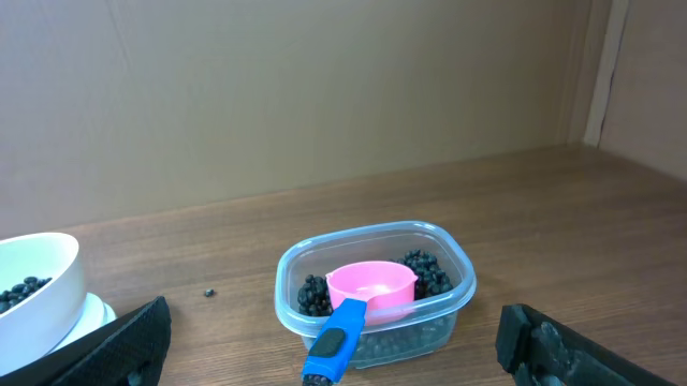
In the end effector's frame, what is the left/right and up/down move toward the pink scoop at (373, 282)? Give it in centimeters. right 2.9; down 13.4
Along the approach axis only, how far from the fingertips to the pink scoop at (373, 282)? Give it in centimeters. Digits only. 18.1
